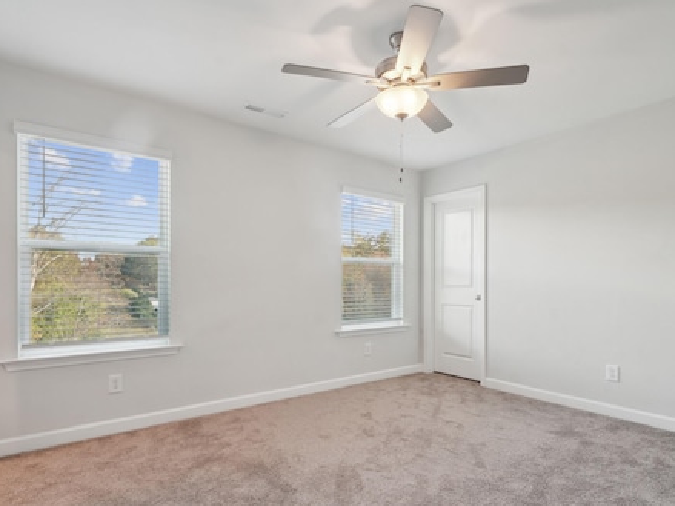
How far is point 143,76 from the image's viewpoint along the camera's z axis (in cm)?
287

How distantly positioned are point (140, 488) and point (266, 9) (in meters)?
2.50

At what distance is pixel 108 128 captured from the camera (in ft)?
10.0

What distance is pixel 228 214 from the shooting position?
353 cm

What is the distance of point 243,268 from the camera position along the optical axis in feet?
11.8

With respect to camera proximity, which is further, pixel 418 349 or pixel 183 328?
pixel 418 349

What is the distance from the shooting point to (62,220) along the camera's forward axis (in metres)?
2.89

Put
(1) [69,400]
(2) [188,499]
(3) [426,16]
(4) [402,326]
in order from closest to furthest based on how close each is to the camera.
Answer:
(3) [426,16], (2) [188,499], (1) [69,400], (4) [402,326]

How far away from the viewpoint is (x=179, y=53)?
2574mm

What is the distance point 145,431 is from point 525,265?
3.41 meters

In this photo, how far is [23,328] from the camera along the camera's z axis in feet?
9.10

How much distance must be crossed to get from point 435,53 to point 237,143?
1.84 metres

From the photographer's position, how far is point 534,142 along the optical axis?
3782 millimetres

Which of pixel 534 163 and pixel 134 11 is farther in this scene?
pixel 534 163

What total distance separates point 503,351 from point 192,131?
3.36 m

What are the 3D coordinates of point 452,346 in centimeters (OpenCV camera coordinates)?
(129, 104, 452)

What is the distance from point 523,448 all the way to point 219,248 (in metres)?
2.67

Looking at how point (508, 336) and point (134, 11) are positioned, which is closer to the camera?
point (134, 11)

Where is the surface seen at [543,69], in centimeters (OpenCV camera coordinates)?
(128, -112, 256)

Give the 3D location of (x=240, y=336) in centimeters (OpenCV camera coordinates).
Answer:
(-80, 70, 355)

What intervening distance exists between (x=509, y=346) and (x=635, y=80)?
93.3 inches

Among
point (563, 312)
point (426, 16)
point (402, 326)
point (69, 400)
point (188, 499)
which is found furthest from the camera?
point (402, 326)

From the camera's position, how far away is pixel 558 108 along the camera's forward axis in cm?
310
